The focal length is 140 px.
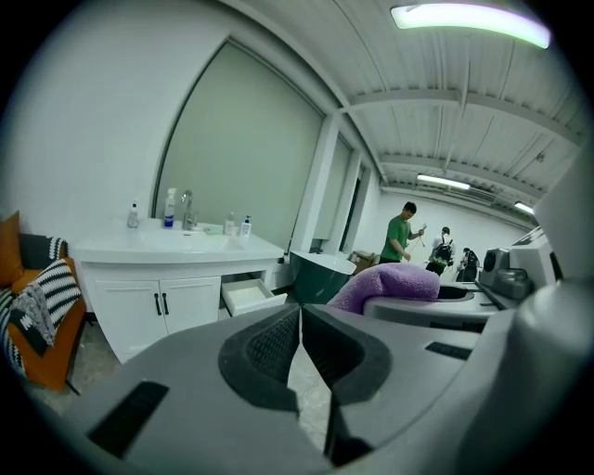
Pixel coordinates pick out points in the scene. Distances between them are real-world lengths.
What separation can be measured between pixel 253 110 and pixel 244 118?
0.129 metres

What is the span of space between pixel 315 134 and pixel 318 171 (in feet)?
1.702

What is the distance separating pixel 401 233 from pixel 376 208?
2426 mm

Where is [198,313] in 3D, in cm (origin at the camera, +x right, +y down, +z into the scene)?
(-49.9, 38.9, 56.1)

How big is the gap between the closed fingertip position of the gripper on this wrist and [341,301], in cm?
3.3

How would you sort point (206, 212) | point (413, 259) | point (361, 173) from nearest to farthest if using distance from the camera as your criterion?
1. point (206, 212)
2. point (361, 173)
3. point (413, 259)

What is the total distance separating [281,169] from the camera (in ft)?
4.624

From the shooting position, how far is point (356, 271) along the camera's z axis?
2.815 meters

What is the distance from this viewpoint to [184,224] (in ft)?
2.392

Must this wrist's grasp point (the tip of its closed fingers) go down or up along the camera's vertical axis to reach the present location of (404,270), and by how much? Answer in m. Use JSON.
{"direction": "up", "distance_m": 0.024}

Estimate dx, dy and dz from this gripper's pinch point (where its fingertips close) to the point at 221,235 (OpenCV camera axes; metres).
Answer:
(-0.536, -0.058, 0.788)

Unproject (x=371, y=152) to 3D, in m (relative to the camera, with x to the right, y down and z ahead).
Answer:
(1.452, -1.638, 2.316)

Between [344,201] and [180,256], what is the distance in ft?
8.096

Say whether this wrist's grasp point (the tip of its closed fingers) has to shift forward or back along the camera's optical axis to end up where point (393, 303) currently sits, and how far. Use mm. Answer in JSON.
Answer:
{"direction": "back", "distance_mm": 21}

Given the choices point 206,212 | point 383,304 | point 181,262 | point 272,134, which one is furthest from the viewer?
point 272,134

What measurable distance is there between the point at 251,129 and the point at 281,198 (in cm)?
77.2

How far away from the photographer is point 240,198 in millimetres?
1194

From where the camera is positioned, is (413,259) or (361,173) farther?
(413,259)

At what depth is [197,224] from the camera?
0.838 metres

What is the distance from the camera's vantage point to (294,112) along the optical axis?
1.256 metres

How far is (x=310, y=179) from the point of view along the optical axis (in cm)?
171.7

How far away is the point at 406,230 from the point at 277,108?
86.16 inches

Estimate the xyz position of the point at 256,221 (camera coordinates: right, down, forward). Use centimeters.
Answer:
(-42.1, -15.0, 139.6)

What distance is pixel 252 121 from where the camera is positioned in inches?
39.80

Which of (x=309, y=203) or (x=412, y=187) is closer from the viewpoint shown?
(x=309, y=203)

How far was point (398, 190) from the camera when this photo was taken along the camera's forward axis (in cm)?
329.8

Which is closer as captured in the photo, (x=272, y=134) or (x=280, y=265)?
(x=272, y=134)
